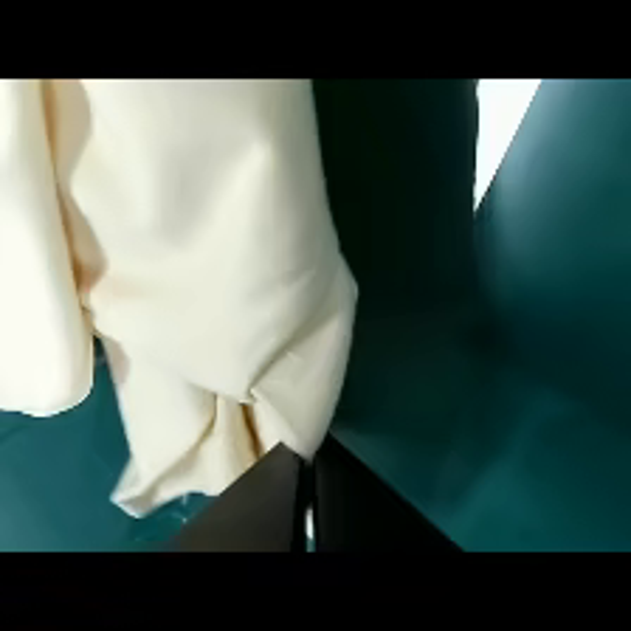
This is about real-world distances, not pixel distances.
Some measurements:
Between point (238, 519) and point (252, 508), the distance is 5 mm.
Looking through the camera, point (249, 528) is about 110 mm away.
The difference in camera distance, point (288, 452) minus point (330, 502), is 25 mm.
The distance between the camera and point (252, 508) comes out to 118 mm.
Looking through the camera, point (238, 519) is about 114 mm away.
